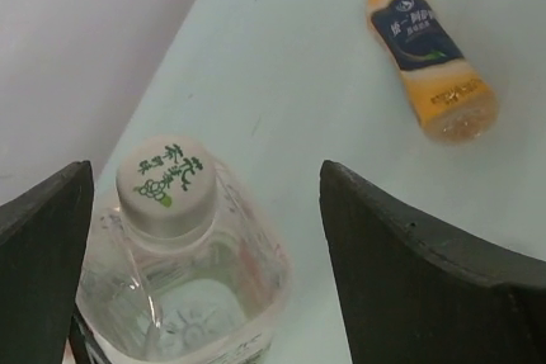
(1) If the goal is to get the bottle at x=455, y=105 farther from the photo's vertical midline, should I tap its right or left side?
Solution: Left.
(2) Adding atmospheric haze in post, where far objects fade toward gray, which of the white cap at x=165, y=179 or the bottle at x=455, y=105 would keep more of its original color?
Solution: The white cap.
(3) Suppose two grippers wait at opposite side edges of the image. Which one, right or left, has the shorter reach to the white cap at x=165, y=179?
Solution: Left.
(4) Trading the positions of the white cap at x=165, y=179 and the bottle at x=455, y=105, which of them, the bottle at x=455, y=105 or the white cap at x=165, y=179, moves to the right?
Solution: The white cap.
